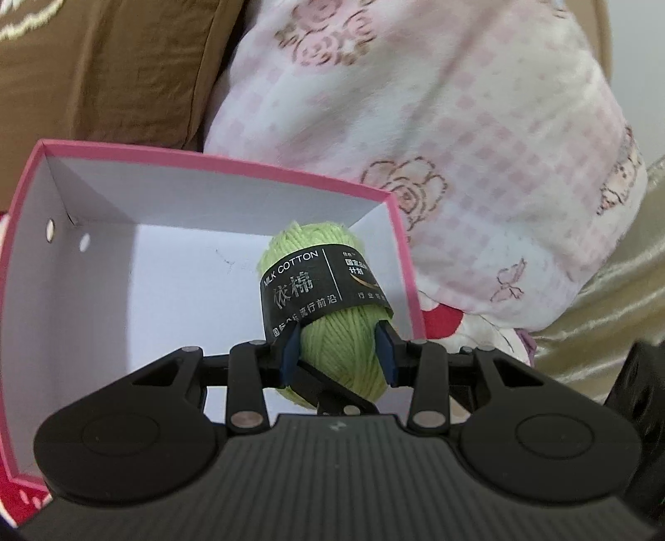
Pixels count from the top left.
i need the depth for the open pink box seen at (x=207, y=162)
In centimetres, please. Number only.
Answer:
18.5
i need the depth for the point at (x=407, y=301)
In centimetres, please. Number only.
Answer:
23.7
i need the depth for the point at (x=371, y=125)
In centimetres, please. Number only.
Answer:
23.4
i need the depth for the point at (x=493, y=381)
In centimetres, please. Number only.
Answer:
7.0
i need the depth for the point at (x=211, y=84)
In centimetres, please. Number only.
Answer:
21.5
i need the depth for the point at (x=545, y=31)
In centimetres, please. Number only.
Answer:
16.7
